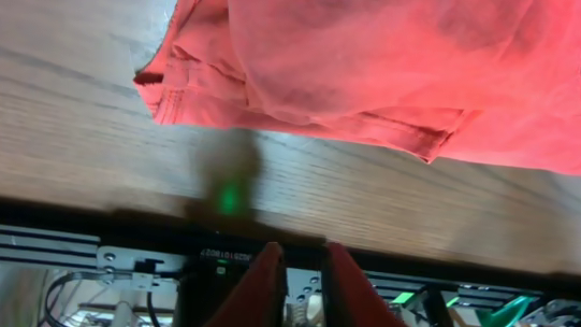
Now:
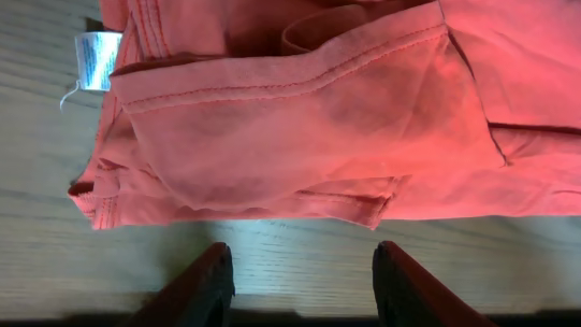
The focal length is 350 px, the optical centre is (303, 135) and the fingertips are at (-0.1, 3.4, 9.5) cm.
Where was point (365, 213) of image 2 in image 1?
[426, 145]
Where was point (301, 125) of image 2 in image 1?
[404, 29]
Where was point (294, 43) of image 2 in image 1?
out of view
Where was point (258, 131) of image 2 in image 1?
[358, 29]
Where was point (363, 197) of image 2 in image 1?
[426, 128]
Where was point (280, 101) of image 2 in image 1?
out of view
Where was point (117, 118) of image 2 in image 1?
[199, 3]
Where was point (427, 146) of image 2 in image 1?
[515, 79]
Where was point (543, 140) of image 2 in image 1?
out of view
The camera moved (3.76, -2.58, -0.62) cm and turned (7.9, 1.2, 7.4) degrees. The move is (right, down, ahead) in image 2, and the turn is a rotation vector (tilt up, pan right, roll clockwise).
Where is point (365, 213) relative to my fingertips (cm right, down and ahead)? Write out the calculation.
In image 1: (426, 145)
Lens distortion: small
With the camera's turn undone = (426, 145) rotated by (-7.9, -1.2, -7.4) degrees = (422, 178)
Parallax in x = 422 - 365 = 57 px
Pixels from centre = 422 - 303 = 119 px
Depth = (focal length * move right - pixels from centre * move ahead) / parallax = (350 * 3.76 - 119 * (-0.62)) / 57 = (1316 - (-73.78)) / 57 = 1389.78 / 57 = 24.4 cm
Right of the camera = (x - centre x) * depth / focal length = (365 - 303) * 24.4 / 350 = 4.3 cm
Down from the camera = (y - centre y) * depth / focal length = (213 - 135) * 24.4 / 350 = 5.4 cm
Offset = (right, down, depth) - fingertips = (4.3, 5.4, 24.4) - (-0.1, 3.4, 9.5) = (4.4, 2.0, 14.9) cm
If I closed now, would that point be between the fingertips? no
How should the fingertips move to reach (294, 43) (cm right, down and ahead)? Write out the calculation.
In image 1: out of view, so can't triangulate
Depth ~ 17.9 cm
Right of the camera = (x - centre x) * depth / focal length = (294 - 303) * 17.9 / 350 = -0.5 cm
Down from the camera = (y - centre y) * depth / focal length = (43 - 135) * 17.9 / 350 = -4.7 cm
Offset = (right, down, depth) - fingertips = (-0.5, -4.7, 17.9) - (-0.1, 3.4, 9.5) = (-0.4, -8.1, 8.4) cm
If I closed now, would that point be between the fingertips? no
